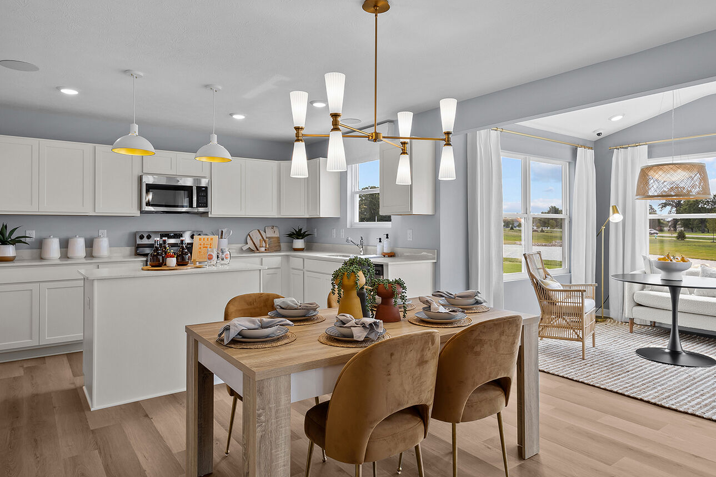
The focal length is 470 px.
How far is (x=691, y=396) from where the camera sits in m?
3.49

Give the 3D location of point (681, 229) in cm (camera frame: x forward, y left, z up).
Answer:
(581, -407, 12)

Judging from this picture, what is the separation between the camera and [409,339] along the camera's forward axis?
1798 millimetres

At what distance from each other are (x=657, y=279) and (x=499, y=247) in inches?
60.0

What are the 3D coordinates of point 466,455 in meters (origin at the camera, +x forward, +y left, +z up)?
(2.69, -0.61, -1.22)

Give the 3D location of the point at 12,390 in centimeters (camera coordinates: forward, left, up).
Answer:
(379, 268, -117)

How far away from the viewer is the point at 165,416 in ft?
10.7

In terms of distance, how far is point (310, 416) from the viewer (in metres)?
2.09

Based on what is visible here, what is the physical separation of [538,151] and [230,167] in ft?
12.9

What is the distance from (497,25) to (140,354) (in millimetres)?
3309

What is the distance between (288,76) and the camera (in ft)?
12.4

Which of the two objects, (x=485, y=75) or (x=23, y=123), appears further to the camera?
(x=23, y=123)

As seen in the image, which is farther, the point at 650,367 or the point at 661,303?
the point at 661,303

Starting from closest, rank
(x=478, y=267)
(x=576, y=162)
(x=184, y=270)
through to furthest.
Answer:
(x=184, y=270)
(x=478, y=267)
(x=576, y=162)

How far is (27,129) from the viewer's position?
5034 mm

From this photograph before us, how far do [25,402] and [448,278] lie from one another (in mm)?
3625

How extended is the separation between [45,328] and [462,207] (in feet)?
14.0

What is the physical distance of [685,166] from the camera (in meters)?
4.19

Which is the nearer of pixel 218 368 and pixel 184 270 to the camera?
pixel 218 368

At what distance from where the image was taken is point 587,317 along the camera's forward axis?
4.60 meters

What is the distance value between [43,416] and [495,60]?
398 cm

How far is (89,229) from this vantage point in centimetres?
540

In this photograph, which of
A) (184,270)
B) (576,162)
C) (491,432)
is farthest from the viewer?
(576,162)
